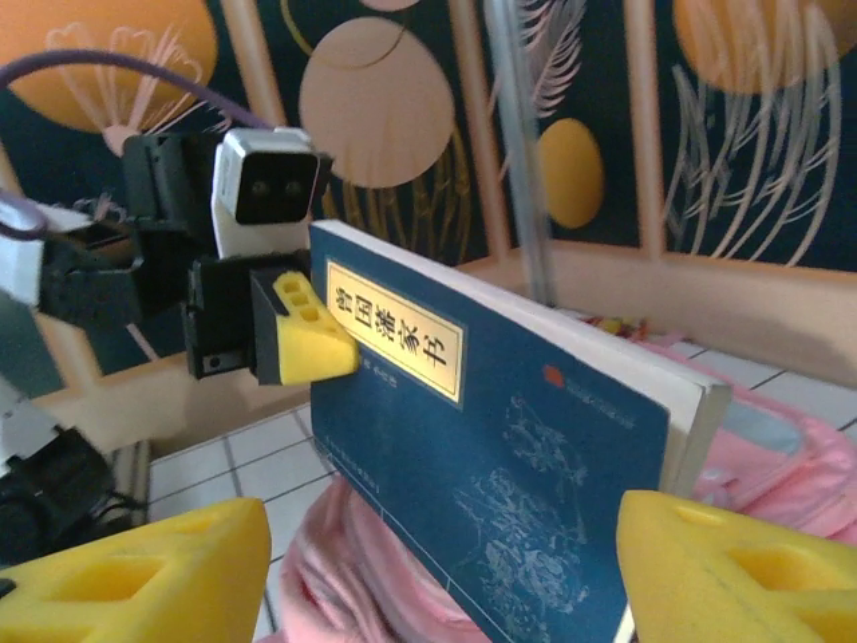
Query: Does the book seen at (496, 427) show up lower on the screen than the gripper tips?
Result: no
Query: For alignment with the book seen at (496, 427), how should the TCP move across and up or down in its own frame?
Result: right: 0.8 inches, down: 1.5 inches
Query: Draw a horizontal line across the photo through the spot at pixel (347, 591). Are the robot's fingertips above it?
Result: yes
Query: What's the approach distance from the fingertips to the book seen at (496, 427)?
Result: roughly 3.0 inches
